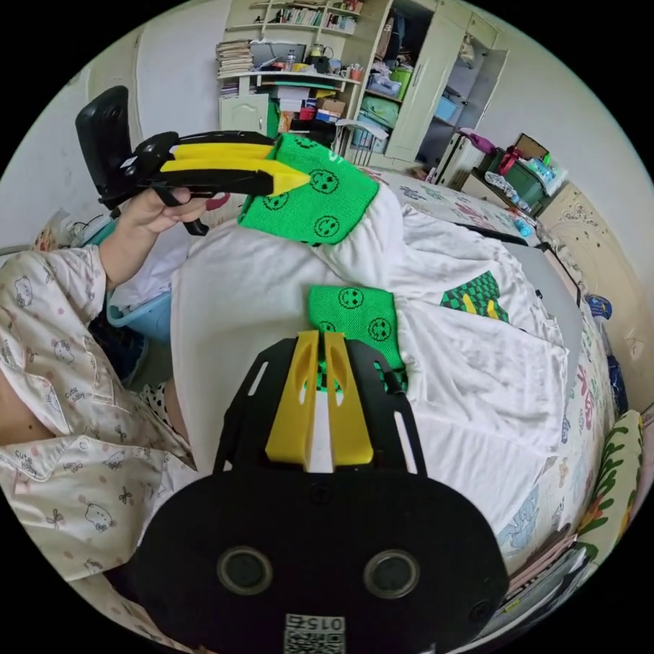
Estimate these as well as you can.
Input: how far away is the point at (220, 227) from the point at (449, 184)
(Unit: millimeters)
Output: 2648
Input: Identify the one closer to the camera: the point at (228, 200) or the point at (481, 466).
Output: point at (481, 466)
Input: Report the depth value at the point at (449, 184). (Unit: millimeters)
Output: 1799
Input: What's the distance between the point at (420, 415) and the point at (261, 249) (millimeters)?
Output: 320
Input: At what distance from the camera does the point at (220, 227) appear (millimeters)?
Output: 319
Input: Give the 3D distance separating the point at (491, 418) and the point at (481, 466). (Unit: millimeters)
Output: 73
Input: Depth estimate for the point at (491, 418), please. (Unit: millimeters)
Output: 223
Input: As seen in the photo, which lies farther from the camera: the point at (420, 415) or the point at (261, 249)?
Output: point at (261, 249)
